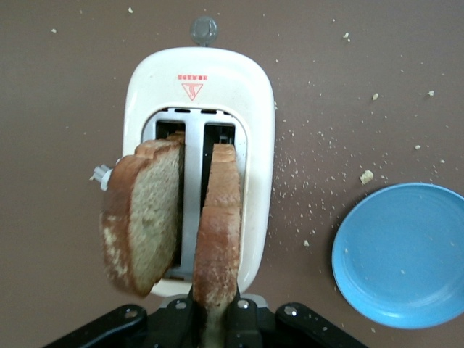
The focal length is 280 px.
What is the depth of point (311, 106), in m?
0.372
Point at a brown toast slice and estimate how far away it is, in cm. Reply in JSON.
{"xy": [217, 232], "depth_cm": 11.0}
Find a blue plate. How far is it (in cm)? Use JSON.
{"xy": [405, 254], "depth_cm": 38.1}
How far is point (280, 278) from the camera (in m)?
0.409
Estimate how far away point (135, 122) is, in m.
0.232
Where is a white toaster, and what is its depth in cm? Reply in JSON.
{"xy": [200, 80], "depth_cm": 22.1}
